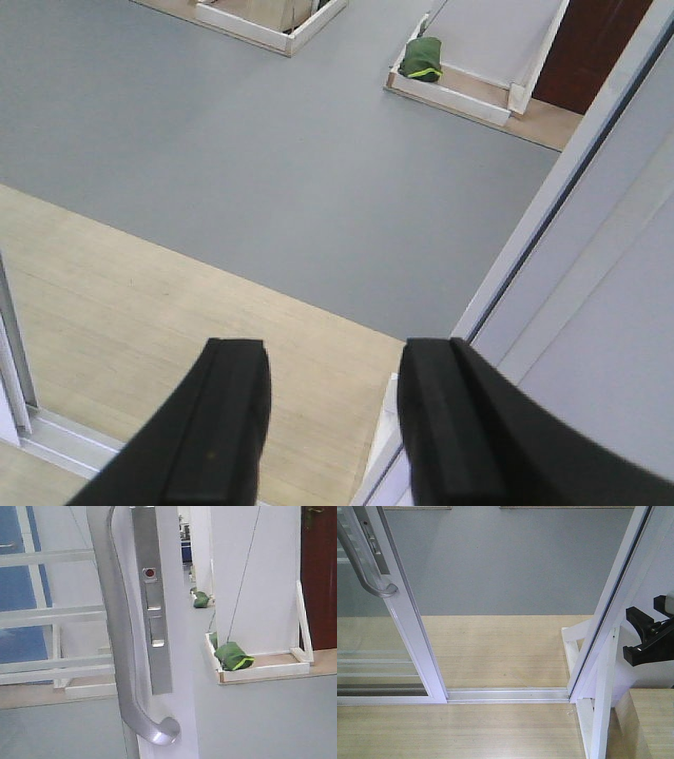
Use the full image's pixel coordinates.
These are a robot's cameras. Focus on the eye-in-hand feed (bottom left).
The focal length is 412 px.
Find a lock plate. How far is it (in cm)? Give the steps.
Pixel: (154, 598)
Edges: (142, 600), (164, 598)
Apparent size = √((164 − 142)² + (600 − 598)²) = 22 px
Real size ≈ 2.5 cm
Distance from the camera = focal length × real size ÷ apparent size = 412 × 2.5 ÷ 22 = 46.8 cm
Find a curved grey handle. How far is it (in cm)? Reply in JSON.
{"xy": [129, 631], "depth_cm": 45.5}
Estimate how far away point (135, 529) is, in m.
0.457
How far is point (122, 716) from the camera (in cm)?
48.1
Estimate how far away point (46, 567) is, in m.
0.520
